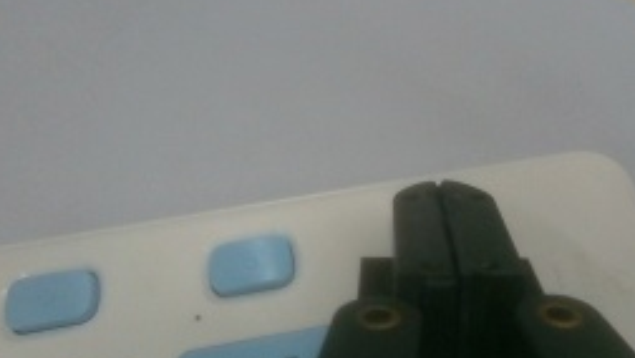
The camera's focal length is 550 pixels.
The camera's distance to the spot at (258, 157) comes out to 6.9 inches.
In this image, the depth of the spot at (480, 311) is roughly 3.0 inches.
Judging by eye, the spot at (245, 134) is 7.0 inches from the camera.
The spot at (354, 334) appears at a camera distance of 2.7 inches.
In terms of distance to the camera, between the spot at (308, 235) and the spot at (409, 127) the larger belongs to the spot at (409, 127).
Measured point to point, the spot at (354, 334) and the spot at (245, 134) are 4.7 inches apart.
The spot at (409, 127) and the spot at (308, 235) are 2.5 inches apart.
